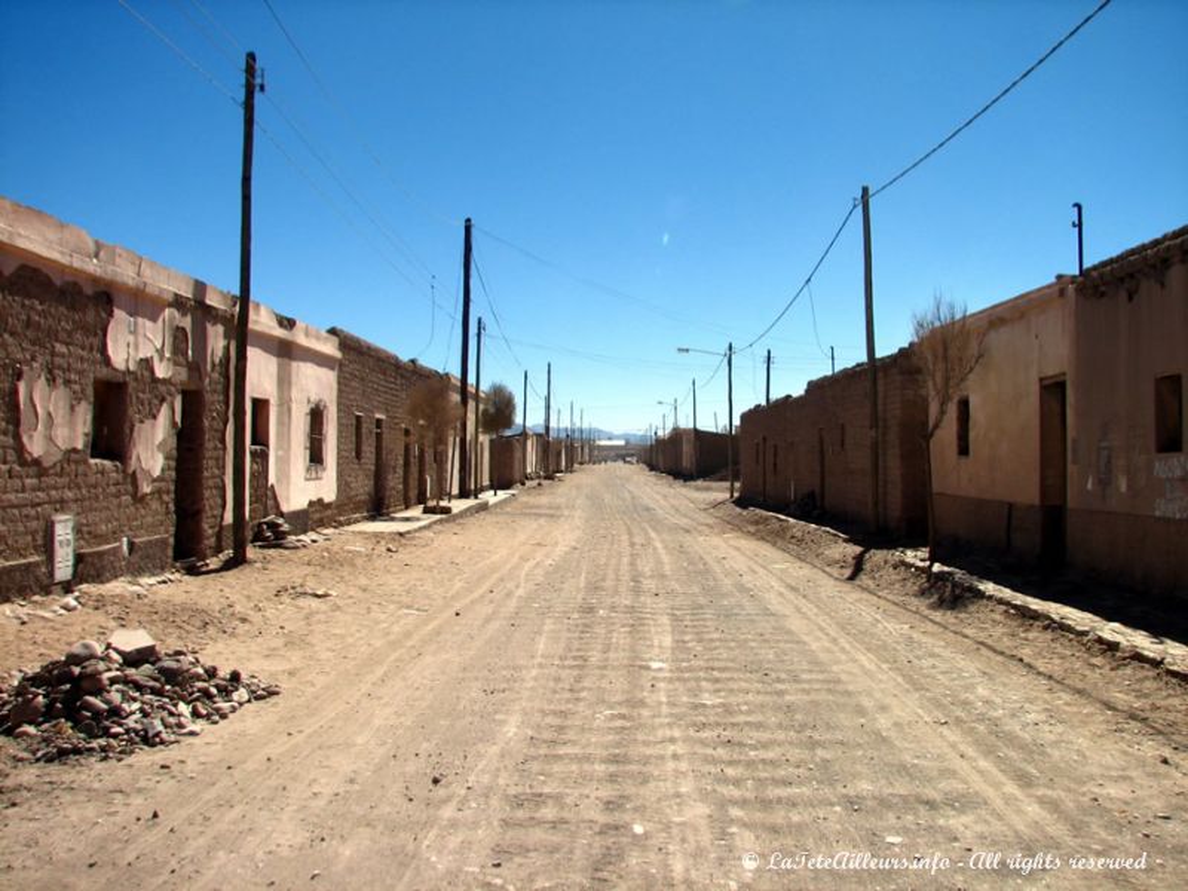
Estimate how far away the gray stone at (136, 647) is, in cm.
645.7
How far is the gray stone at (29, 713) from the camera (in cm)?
562.5
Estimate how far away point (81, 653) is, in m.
6.033
